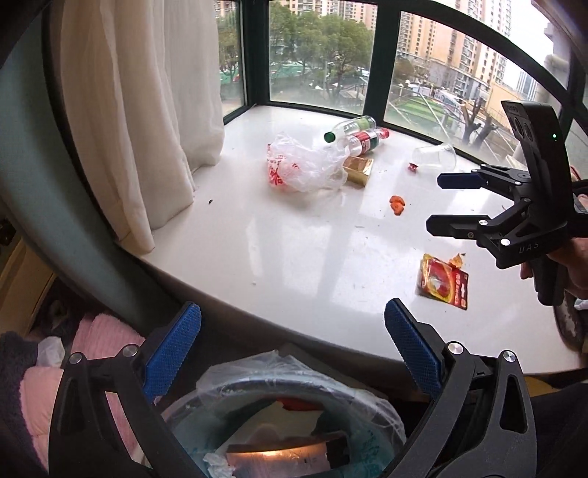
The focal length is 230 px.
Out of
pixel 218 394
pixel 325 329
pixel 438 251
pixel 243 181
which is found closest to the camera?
pixel 218 394

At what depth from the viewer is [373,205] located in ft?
1.511

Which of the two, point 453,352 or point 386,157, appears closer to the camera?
point 453,352

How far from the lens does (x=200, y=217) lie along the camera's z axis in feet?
1.412

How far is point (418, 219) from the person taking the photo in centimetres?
43.9

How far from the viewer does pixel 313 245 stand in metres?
0.391

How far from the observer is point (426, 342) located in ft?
0.233

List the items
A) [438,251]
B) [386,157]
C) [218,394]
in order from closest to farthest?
[218,394], [438,251], [386,157]

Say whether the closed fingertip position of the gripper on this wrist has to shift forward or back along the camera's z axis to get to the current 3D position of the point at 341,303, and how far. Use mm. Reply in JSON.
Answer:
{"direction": "forward", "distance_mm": 192}

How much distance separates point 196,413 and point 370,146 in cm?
66.9

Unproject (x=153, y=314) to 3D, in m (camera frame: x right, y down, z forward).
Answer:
(-0.365, 0.197, 0.488)

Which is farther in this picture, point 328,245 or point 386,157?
point 386,157

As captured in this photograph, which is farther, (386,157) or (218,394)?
(386,157)

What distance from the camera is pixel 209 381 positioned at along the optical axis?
0.165 meters

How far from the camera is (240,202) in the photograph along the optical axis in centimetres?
45.6

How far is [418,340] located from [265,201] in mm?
416

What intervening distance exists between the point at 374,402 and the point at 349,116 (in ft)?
2.911

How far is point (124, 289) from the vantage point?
379 millimetres

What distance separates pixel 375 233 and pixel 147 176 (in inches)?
17.00

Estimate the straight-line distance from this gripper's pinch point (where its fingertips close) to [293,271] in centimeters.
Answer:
22.8

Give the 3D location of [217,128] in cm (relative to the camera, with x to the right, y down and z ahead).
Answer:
(-19.0, -27.8, 49.9)

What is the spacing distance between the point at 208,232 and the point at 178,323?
1.115 ft

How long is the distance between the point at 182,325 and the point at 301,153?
0.405 metres

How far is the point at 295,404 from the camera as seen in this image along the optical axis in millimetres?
290

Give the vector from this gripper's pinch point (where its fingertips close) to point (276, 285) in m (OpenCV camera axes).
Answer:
(-0.025, 0.037, 0.210)

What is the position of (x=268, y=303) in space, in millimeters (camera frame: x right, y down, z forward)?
(-36, 95, 321)

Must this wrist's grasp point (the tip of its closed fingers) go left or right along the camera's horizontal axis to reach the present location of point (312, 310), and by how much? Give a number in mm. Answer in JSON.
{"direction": "right", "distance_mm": 29}
